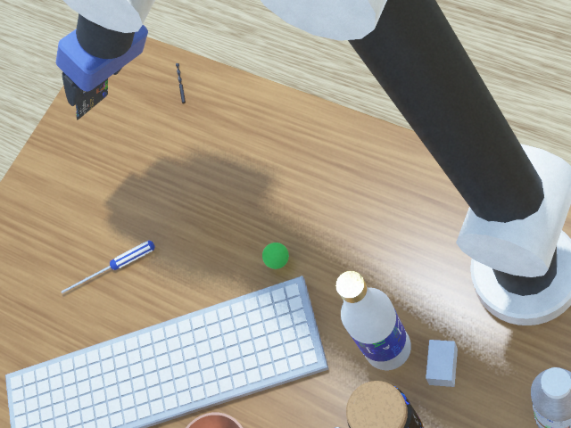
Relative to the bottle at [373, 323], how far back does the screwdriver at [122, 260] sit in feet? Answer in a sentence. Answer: From the viewpoint, the screwdriver at [122, 260] is farther than the bottle at [373, 323] by approximately 0.9 feet.
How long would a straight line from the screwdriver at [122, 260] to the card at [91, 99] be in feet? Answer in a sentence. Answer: Taking depth into account, the screwdriver at [122, 260] and the card at [91, 99] are 0.8 feet apart.
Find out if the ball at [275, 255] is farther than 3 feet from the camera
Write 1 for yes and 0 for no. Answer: 1
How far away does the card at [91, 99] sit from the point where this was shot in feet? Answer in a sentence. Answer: Along the camera's viewing axis, the card at [91, 99] is 4.1 feet out.
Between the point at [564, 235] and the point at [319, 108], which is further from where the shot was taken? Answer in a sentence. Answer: Seen from the camera, of the point at [319, 108] and the point at [564, 235] the further one is the point at [319, 108].
